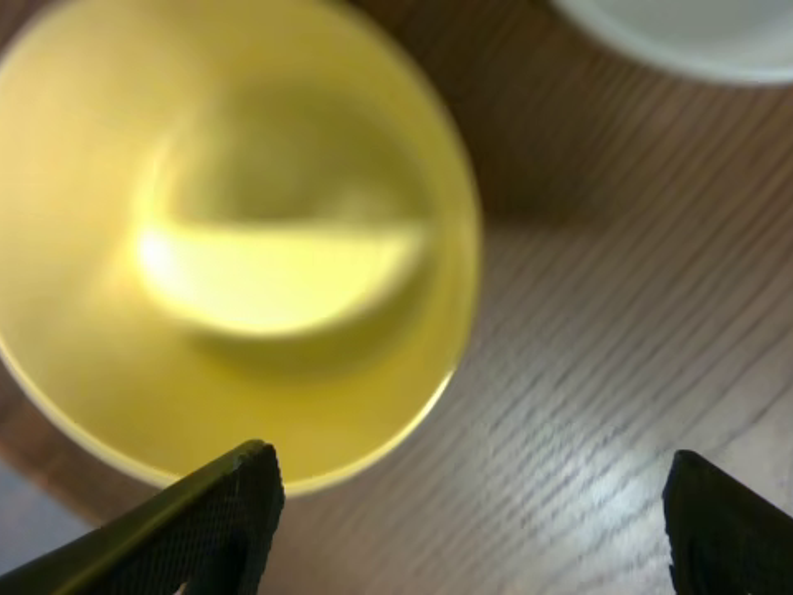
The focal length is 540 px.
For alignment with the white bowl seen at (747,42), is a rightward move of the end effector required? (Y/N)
Y.
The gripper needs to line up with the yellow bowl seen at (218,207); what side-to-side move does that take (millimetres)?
Left: 76 millimetres.
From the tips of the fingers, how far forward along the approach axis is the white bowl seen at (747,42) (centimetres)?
About 9.3 centimetres.
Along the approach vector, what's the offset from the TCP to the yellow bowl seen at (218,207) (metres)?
About 0.088 metres.
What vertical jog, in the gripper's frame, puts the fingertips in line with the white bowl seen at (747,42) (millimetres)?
Up: 74 millimetres.
